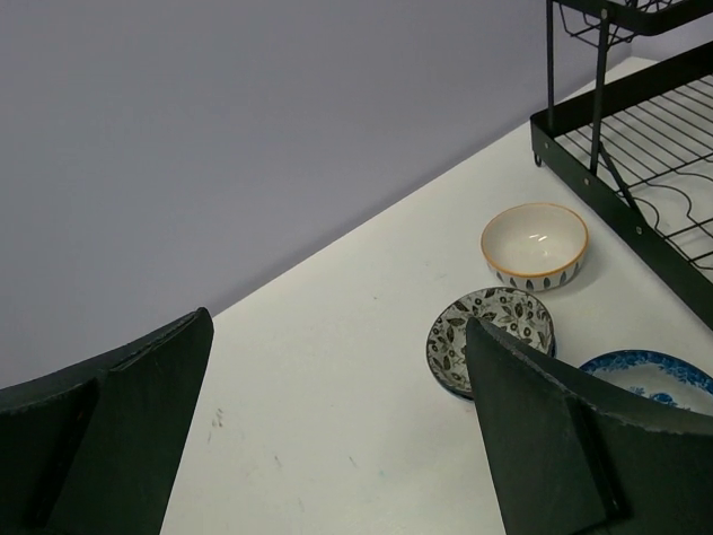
Query: depth check: the spot at pixel (201, 520) beyond the spot at pixel (500, 373)? Yes or no?
Result: yes
Query: distance camera the spot at pixel (590, 499)
Round it.
Result: 0.07m
Query: The spot at pixel (89, 186) is how far from the camera? Round it.
Result: 0.51m
Query: How far away does the spot at pixel (598, 60) sit from the point where this was shot? Round it.
Result: 0.41m
Query: Say the depth of the spot at pixel (45, 221). Round it.
Result: 0.51m
Query: I'm wondering how far the spot at pixel (586, 517) is from the spot at pixel (201, 520). Round it.
Result: 0.48m
